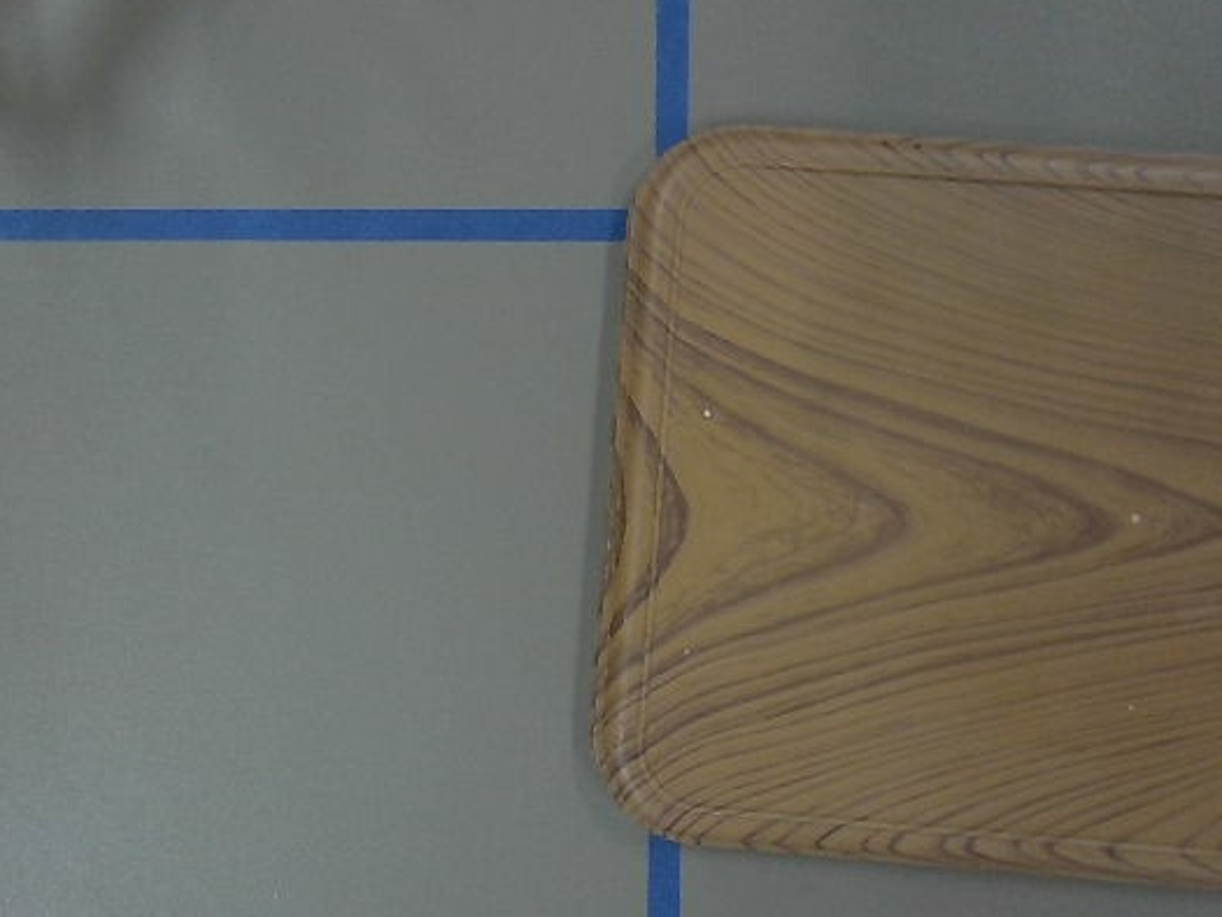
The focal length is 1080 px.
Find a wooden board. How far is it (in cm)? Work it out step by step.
Pixel: (913, 606)
Opposite edges: (903, 860), (950, 142)
Apparent size = √((950 − 903)² + (860 − 142)²) = 720 px
True size ≈ 21.3 cm
Depth = focal length × true size / apparent size = 1080 × 21.3 / 720 = 31.9 cm
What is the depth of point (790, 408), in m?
0.323
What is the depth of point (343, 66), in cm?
33.6
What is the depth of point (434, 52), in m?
0.336
